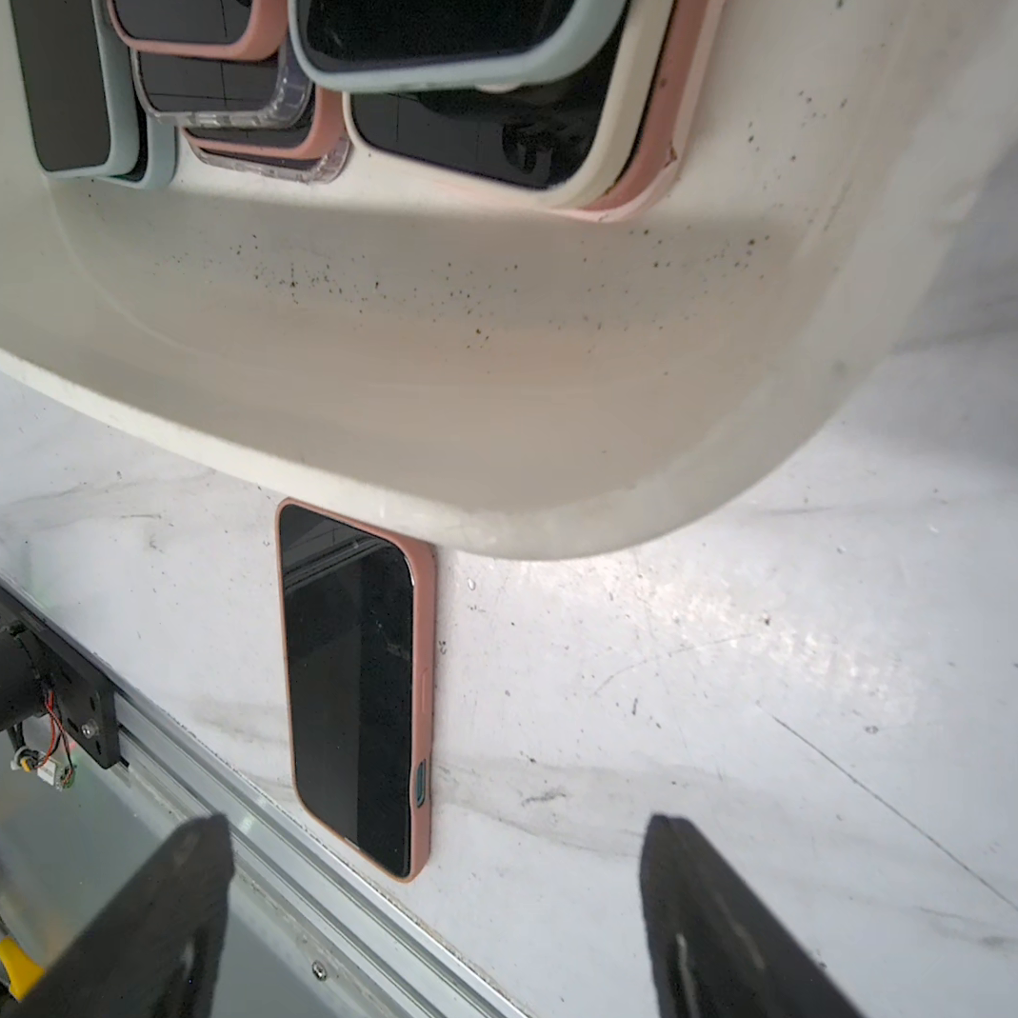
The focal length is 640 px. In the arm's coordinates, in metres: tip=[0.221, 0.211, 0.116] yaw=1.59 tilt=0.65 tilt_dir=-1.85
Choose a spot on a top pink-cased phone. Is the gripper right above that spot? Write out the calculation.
Top pink-cased phone: pixel (266, 26)
Where the gripper would land: (662, 598)
Gap right in the picture ≈ -0.108 m
Gap up in the picture ≈ 0.138 m
Picture right, in the arm's axes = (cos(yaw), sin(yaw)) = (cos(1.59), sin(1.59)) = (-0.019, 1.000)
Picture up, in the arm's axes = (-sin(yaw), cos(yaw)) = (-1.000, -0.019)
Move = gap right * picture right + gap up * picture up = -0.108 * (-0.019, 1.000) + 0.138 * (-1.000, -0.019) = (-0.136, -0.111) m
Target = tip + move = (0.221, 0.211) + (-0.136, -0.111) = (0.085, 0.100) m
Distance to move = sqrt((-0.136)^2 + (-0.111)^2) = 0.176 m
Lined up (within 0.02 m)? 0.176 >= 0.02, so no
